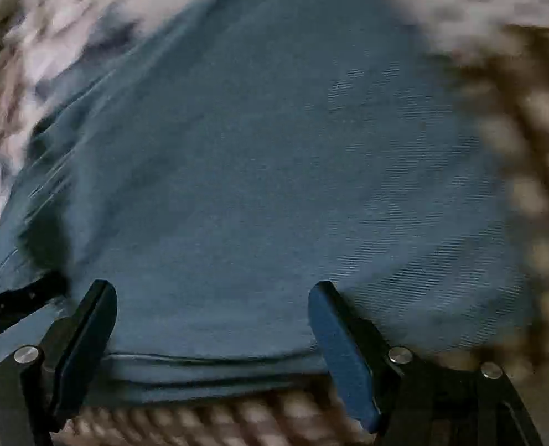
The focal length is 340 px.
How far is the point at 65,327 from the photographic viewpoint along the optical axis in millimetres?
80

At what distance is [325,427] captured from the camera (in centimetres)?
16.4

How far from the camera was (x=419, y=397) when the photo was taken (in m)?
0.067

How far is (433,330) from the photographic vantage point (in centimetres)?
13.4

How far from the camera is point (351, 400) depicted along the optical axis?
0.272 ft

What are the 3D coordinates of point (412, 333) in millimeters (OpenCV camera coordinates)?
(63, 49, 138)

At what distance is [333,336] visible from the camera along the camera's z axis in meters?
0.101

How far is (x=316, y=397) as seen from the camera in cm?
16.1

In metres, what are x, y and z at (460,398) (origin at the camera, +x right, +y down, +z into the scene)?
(0.049, 0.045, 0.069)

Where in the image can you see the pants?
(269, 154)

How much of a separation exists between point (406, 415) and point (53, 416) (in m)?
0.078

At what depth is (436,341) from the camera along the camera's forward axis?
0.132 metres
